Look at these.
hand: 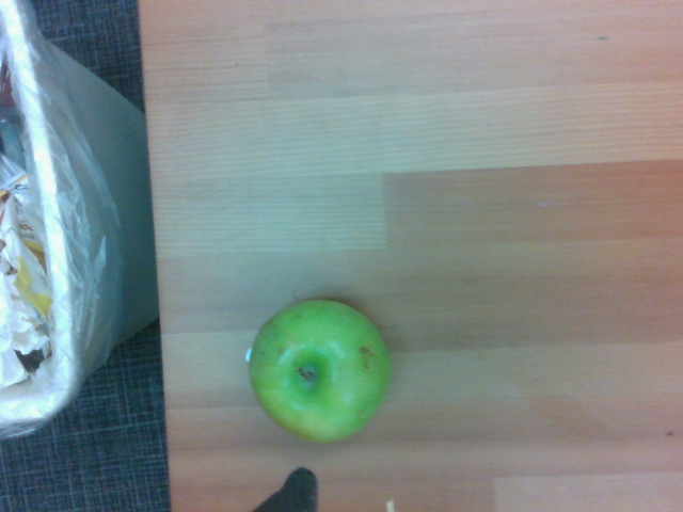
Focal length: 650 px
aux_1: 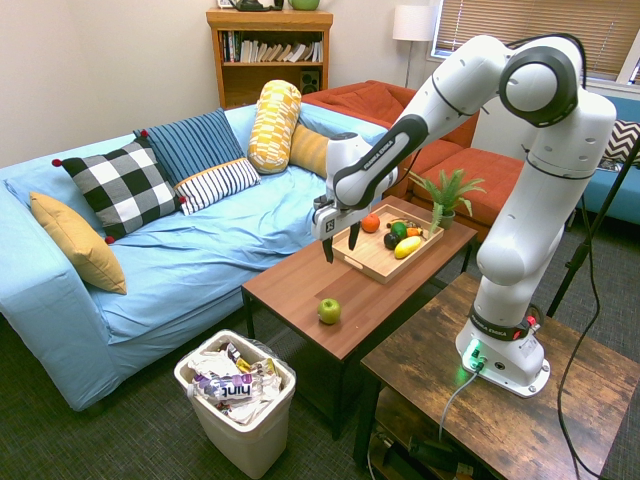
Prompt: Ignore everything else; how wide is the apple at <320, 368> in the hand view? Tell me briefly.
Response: Roughly 67 millimetres.

